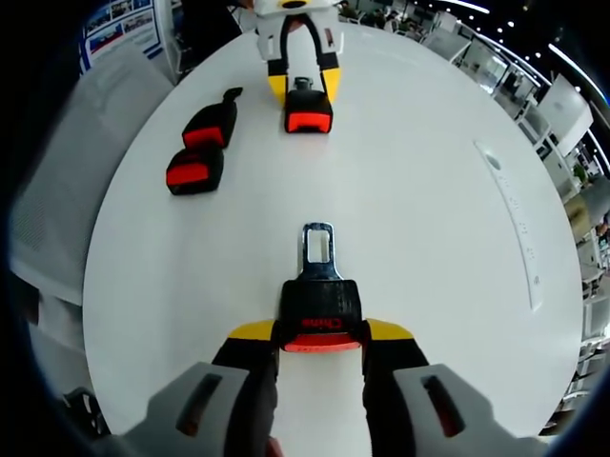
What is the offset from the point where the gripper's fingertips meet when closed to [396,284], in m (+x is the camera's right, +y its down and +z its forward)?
(0.061, -0.022, 0.018)

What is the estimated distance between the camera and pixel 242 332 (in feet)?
0.284

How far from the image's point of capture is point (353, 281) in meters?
0.125

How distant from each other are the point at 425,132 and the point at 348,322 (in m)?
0.268

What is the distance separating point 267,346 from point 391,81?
1.490 feet

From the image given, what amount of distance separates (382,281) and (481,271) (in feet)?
0.399

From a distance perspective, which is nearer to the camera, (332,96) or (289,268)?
(289,268)

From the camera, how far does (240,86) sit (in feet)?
0.823

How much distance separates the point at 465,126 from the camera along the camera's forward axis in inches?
10.52

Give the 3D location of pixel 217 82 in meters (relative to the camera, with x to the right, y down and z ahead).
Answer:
(-0.174, -0.278, 0.263)

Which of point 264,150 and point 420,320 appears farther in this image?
point 264,150

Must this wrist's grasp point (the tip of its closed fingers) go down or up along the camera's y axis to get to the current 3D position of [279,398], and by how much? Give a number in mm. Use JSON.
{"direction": "down", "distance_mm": 54}

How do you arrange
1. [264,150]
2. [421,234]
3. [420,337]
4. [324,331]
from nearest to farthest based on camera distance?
[324,331] → [420,337] → [421,234] → [264,150]

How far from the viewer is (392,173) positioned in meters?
0.187

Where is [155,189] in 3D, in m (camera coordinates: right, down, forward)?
(-0.168, -0.046, 0.165)

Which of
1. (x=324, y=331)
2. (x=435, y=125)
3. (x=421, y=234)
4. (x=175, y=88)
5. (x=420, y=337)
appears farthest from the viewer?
(x=175, y=88)

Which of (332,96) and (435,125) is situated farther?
(435,125)

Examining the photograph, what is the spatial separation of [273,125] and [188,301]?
200 mm

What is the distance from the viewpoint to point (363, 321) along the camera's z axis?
0.366 feet

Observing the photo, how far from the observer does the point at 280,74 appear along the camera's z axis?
17.7 centimetres

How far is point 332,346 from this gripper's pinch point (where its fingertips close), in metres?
0.022

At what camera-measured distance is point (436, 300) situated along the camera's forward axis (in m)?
0.139

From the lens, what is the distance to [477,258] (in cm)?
15.7

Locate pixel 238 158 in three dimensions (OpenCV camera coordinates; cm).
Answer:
(-7.4, -7.5, 18.3)

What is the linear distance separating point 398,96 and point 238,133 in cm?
27.3

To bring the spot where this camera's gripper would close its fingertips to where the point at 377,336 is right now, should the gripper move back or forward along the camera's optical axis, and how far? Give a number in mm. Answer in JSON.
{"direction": "back", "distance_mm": 39}

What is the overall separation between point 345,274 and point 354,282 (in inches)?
0.79
